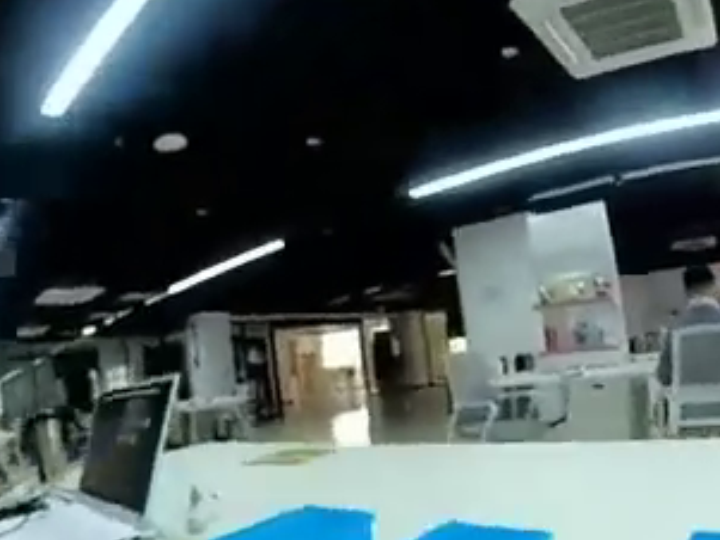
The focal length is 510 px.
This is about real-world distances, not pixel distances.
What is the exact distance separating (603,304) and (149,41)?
11.791 feet

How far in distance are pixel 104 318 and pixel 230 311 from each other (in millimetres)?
1352

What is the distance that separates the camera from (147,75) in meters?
2.480

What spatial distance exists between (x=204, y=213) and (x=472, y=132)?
2.383m

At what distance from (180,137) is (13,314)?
313.1 cm

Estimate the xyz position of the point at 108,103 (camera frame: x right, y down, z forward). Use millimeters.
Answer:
(-1418, -1062, 2624)

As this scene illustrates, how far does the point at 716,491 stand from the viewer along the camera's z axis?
0.513 metres

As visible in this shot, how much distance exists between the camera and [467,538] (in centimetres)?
42.6

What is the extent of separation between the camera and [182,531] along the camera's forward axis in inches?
26.10

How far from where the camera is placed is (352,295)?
505.6cm

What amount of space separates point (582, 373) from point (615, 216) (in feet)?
8.230

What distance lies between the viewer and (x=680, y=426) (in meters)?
2.124

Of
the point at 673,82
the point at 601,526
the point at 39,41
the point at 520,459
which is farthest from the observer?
the point at 673,82

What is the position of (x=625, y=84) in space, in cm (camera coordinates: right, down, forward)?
(170.2, -129.9, 282.1)

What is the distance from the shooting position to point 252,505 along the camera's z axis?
2.606ft

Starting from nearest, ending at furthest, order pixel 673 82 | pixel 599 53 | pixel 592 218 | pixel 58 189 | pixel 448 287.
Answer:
pixel 599 53
pixel 673 82
pixel 58 189
pixel 592 218
pixel 448 287

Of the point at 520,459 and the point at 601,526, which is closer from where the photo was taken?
the point at 601,526

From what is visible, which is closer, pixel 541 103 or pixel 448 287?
pixel 541 103

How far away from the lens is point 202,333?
15.644 feet

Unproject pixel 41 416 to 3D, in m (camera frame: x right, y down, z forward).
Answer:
(-0.941, 0.390, 1.234)

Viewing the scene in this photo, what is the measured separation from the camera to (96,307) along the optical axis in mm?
4731

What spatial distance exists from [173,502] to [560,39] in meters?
2.549

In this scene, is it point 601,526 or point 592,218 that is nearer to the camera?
point 601,526
